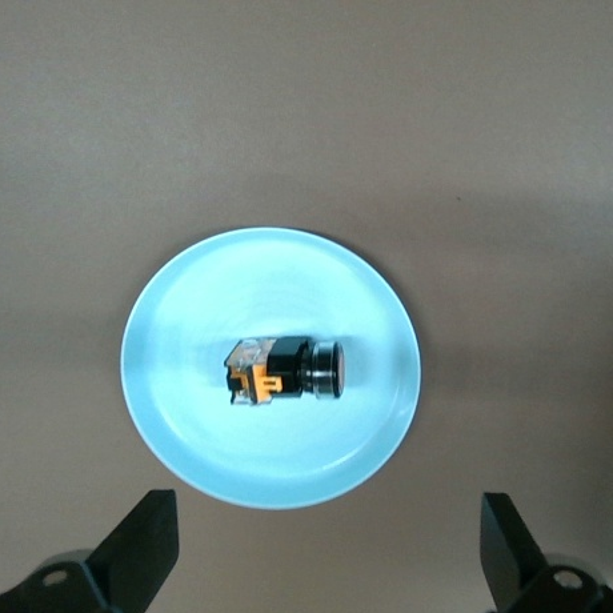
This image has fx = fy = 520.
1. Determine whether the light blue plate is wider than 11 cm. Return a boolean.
True
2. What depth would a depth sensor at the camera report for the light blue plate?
31.5 cm.
